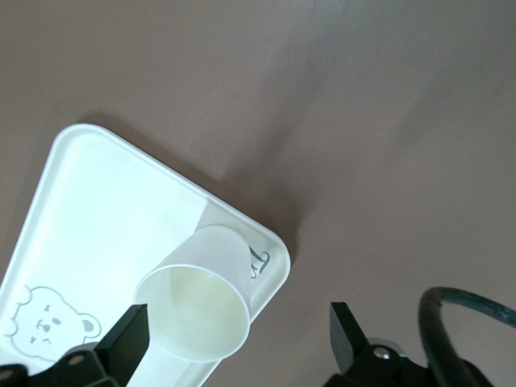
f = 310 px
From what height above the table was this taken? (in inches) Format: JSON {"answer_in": 9.6}
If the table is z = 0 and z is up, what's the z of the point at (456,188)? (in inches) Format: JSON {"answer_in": 0.0}
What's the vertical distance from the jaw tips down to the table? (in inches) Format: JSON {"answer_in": 4.3}
